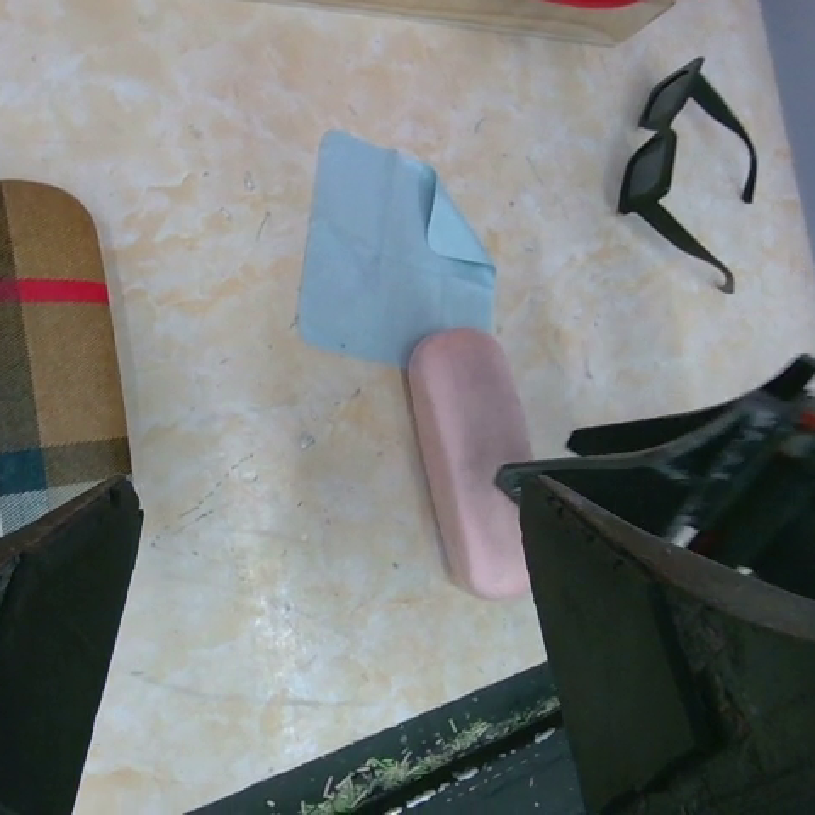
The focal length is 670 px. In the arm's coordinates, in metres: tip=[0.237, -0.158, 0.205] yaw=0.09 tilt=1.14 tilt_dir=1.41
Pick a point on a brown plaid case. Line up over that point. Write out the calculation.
Brown plaid case: pixel (29, 281)
Going straight down, the gripper lands at: (148, 522)
Offset right in the picture ≈ -0.063 m
Offset up in the picture ≈ 0.095 m
Picture right, in the arm's axes = (cos(yaw), sin(yaw)) = (cos(0.09), sin(0.09)) = (0.996, 0.090)
Picture up, in the arm's axes = (-sin(yaw), cos(yaw)) = (-0.090, 0.996)
Move = offset right × picture right + offset up × picture up = -0.063 × (0.996, 0.090) + 0.095 × (-0.090, 0.996) = (-0.071, 0.089) m
Goal = tip + move = (0.237, -0.158) + (-0.071, 0.089) = (0.166, -0.069) m
Length of the move = √((-0.071)² + 0.089²) = 0.114 m
Lined up before the move (within 0.02 m)? 0.114 ≥ 0.02, so no
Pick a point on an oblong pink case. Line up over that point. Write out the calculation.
Oblong pink case: pixel (466, 406)
Going straight down, the gripper lands at: (148, 522)
Offset right in the picture ≈ 0.171 m
Offset up in the picture ≈ 0.068 m
Picture right, in the arm's axes = (cos(yaw), sin(yaw)) = (cos(0.09), sin(0.09)) = (0.996, 0.090)
Picture up, in the arm's axes = (-sin(yaw), cos(yaw)) = (-0.090, 0.996)
Move = offset right × picture right + offset up × picture up = 0.171 × (0.996, 0.090) + 0.068 × (-0.090, 0.996) = (0.164, 0.083) m
Goal = tip + move = (0.237, -0.158) + (0.164, 0.083) = (0.401, -0.075) m
Length of the move = √(0.164² + 0.083²) = 0.184 m
Lined up before the move (within 0.02 m)? 0.184 ≥ 0.02, so no
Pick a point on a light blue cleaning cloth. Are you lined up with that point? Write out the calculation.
Light blue cleaning cloth: pixel (398, 270)
Going straight down, the gripper lands at: (148, 522)
Offset right in the picture ≈ 0.142 m
Offset up in the picture ≈ 0.154 m
Picture right, in the arm's axes = (cos(yaw), sin(yaw)) = (cos(0.09), sin(0.09)) = (0.996, 0.090)
Picture up, in the arm's axes = (-sin(yaw), cos(yaw)) = (-0.090, 0.996)
Move = offset right × picture right + offset up × picture up = 0.142 × (0.996, 0.090) + 0.154 × (-0.090, 0.996) = (0.128, 0.166) m
Goal = tip + move = (0.237, -0.158) + (0.128, 0.166) = (0.365, 0.008) m
Length of the move = √(0.128² + 0.166²) = 0.210 m
Lined up (within 0.02 m)? 0.210 ≥ 0.02, so no
